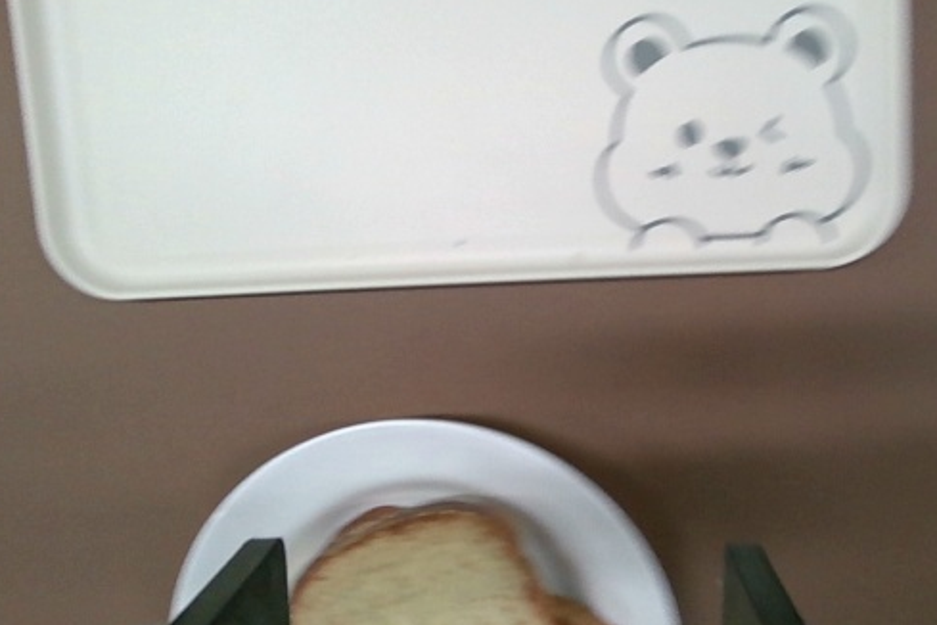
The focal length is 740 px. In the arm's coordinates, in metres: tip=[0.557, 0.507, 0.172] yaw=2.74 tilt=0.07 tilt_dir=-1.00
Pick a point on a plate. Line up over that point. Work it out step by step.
Plate: pixel (587, 549)
Spot straight below the gripper: (557, 392)
Offset right in the image ≈ 0.014 m
Offset up in the image ≈ -0.064 m
Image right, in the arm's axes = (cos(yaw), sin(yaw)) = (cos(2.74), sin(2.74)) = (-0.920, 0.391)
Image up, in the arm's axes = (-sin(yaw), cos(yaw)) = (-0.391, -0.920)
Move = offset right · image right + offset up · image up = 0.014 · (-0.920, 0.391) + (-0.064) · (-0.391, -0.920) = (0.012, 0.064) m
Goal = tip + move = (0.557, 0.507) + (0.012, 0.064) = (0.569, 0.571) m
Distance to move = √(0.012² + 0.064²) = 0.065 m
Lined up before the move (within 0.02 m)? 0.065 ≥ 0.02, so no
